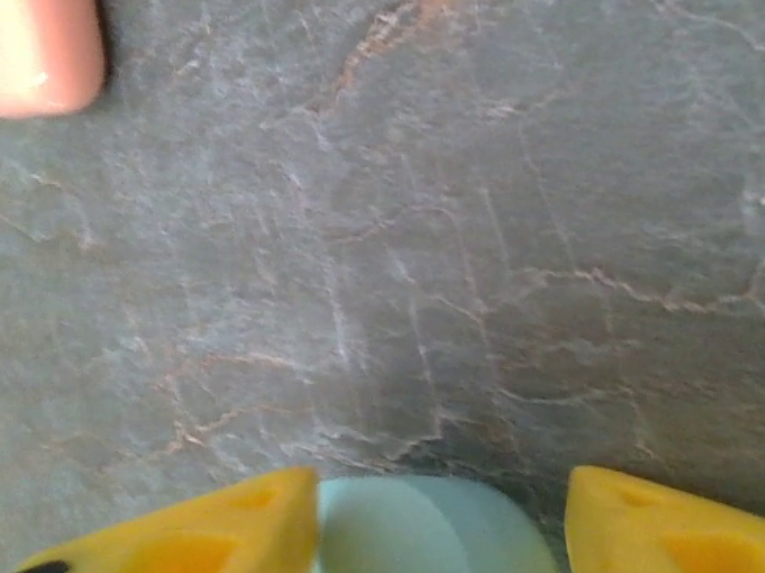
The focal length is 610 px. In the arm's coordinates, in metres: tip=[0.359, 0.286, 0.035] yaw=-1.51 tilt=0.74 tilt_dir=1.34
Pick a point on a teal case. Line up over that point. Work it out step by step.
Teal case: pixel (431, 561)
Spot straight below the gripper: (447, 496)
Error right in the image ~ 0.005 m (measured parallel to the ground, though from here the point appears left of the landing spot)
Error up in the image ~ -0.002 m
Image right, in the arm's axes = (cos(yaw), sin(yaw)) = (cos(-1.51), sin(-1.51)) = (0.061, -0.998)
Image up, in the arm's axes = (-sin(yaw), cos(yaw)) = (0.998, 0.061)
Move = error right * image right + error up * image up = 0.005 * (0.061, -0.998) + (-0.002) * (0.998, 0.061) = (-0.002, -0.005) m
Target = tip + move = (0.359, 0.286) + (-0.002, -0.005) = (0.357, 0.281) m
Length of the move = sqrt((-0.002)**2 + (-0.005)**2) = 0.005 m
Already lined up (within 0.02 m)? 0.005 < 0.02, so yes
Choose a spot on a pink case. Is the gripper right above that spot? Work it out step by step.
Pink case: pixel (21, 14)
Spot straight below the gripper: (447, 496)
Error right in the image ~ -0.115 m
Error up in the image ~ 0.078 m
Image right, in the arm's axes = (cos(yaw), sin(yaw)) = (cos(-1.51), sin(-1.51)) = (0.061, -0.998)
Image up, in the arm's axes = (-sin(yaw), cos(yaw)) = (0.998, 0.061)
Move = error right * image right + error up * image up = -0.115 * (0.061, -0.998) + 0.078 * (0.998, 0.061) = (0.071, 0.120) m
Target = tip + move = (0.359, 0.286) + (0.071, 0.120) = (0.430, 0.406) m
Length of the move = sqrt(0.071**2 + 0.120**2) = 0.139 m
Lined up (within 0.02 m)? 0.139 >= 0.02, so no
